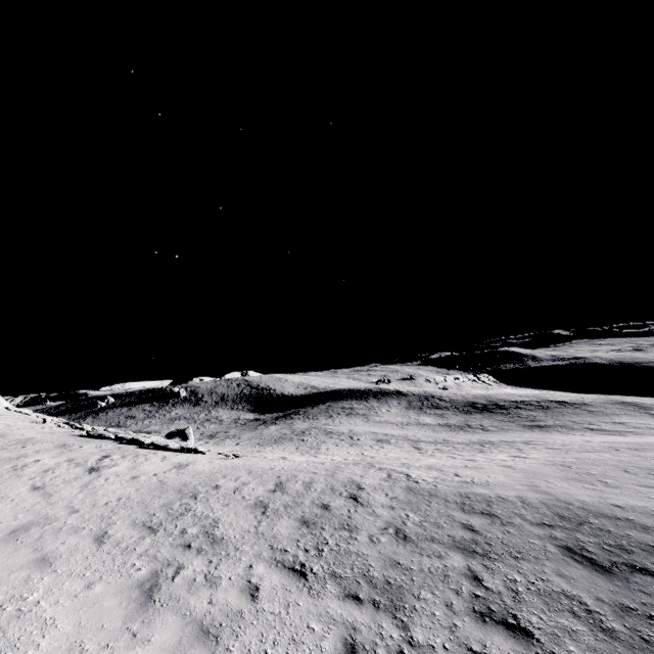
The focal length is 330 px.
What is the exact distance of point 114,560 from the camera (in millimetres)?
7102

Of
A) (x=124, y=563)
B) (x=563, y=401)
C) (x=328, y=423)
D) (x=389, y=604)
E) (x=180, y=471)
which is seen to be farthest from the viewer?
(x=563, y=401)

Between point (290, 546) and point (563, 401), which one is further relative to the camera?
point (563, 401)

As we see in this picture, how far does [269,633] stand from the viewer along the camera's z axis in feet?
17.9

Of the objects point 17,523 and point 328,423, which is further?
point 328,423

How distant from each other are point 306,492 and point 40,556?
706 centimetres

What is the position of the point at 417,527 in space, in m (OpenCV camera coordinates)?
(2.46, 5.46, 8.90)

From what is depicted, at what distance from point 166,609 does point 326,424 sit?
46651 mm

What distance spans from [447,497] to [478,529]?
2.04m

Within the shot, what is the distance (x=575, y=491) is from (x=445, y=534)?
19.3ft

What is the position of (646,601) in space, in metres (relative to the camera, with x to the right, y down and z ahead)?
(5.91, 5.08, 6.05)

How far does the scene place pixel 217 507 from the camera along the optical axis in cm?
995

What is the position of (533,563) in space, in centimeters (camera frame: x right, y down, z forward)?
(458, 524, 724)

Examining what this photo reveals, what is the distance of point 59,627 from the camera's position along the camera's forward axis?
5281mm

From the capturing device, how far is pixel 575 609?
5.97 m

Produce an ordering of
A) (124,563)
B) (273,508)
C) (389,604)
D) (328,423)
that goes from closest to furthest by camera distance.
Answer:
(389,604) < (124,563) < (273,508) < (328,423)

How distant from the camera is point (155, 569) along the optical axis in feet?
22.7

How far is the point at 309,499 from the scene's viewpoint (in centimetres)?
1084

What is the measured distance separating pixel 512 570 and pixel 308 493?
6.37 metres

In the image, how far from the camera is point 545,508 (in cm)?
966

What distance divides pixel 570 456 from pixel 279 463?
1594 cm

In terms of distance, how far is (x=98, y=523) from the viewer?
27.9 feet
